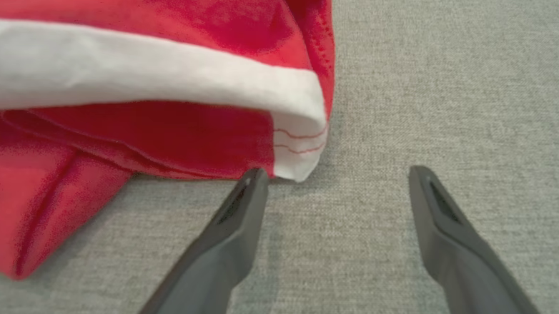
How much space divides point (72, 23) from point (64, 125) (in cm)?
3.1

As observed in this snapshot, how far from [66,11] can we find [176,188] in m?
0.064

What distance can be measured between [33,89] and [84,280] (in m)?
0.061

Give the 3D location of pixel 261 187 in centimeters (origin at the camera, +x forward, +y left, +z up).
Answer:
(10.4, 0.5, -0.9)

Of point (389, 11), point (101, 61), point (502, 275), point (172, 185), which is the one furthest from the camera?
point (389, 11)

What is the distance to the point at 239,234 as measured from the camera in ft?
0.282

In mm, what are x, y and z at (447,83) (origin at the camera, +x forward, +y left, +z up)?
(150, -75, 33)

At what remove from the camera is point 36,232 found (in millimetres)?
112

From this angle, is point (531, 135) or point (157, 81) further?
point (531, 135)

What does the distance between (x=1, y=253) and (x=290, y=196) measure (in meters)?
0.085

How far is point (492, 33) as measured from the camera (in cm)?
17.0

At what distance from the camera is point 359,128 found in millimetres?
139

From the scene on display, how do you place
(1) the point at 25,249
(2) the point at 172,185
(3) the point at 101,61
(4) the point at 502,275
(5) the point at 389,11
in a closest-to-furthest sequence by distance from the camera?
(4) the point at 502,275
(3) the point at 101,61
(1) the point at 25,249
(2) the point at 172,185
(5) the point at 389,11

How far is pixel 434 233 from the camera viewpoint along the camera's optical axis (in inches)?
3.11

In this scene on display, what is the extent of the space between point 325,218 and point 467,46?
0.387 feet

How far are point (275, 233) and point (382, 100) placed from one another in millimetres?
73

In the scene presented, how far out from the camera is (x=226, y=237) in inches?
3.29

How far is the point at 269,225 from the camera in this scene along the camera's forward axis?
0.120 metres

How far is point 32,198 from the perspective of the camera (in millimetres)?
110

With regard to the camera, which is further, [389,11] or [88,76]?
[389,11]

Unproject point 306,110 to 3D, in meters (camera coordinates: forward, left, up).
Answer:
(0.100, -0.008, 0.013)

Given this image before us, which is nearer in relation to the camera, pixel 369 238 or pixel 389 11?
pixel 369 238

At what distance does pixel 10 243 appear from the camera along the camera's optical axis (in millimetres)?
107
